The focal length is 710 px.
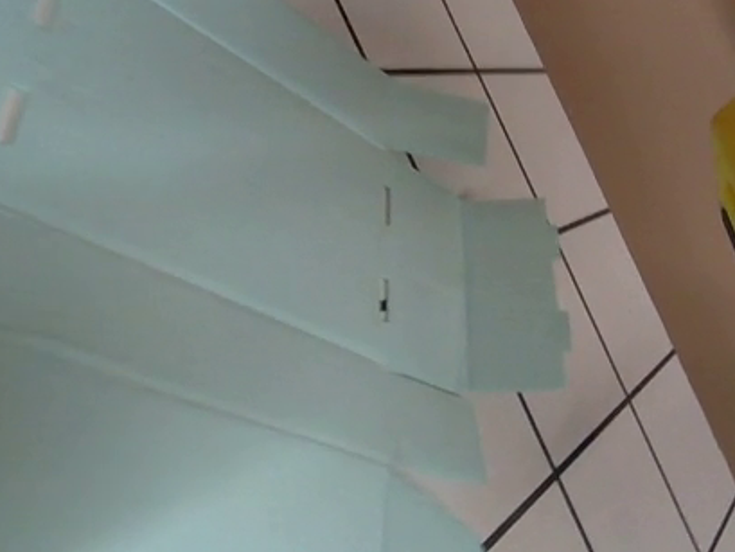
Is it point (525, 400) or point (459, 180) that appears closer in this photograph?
point (525, 400)

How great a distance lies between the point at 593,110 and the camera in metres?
0.514

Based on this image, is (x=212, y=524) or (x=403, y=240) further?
(x=403, y=240)

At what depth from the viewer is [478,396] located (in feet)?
0.985

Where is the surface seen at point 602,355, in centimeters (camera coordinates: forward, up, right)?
(39.6, -4.4, 12.9)

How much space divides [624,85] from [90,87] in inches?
15.49

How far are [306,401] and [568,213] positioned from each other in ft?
0.832

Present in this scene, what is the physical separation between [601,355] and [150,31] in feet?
0.921

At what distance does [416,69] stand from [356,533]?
0.767ft

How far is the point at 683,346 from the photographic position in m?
0.501

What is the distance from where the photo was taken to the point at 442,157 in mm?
350

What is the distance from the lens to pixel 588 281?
0.415 m

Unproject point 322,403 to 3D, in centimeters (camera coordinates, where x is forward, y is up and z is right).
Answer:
(23.6, -4.3, -1.5)

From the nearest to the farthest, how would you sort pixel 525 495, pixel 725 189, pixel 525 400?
pixel 725 189 < pixel 525 495 < pixel 525 400

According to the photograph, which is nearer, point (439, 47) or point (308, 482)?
point (308, 482)

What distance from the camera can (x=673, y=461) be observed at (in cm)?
40.9

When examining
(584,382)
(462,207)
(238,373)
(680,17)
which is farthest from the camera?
(680,17)

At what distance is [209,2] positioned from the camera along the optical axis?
27.1 cm

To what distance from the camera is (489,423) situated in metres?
0.298

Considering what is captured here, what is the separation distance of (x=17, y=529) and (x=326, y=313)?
0.419 feet

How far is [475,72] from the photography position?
0.408 metres

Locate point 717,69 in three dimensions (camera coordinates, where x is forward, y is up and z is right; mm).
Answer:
(479, 131, 223)

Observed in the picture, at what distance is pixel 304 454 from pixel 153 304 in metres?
0.066
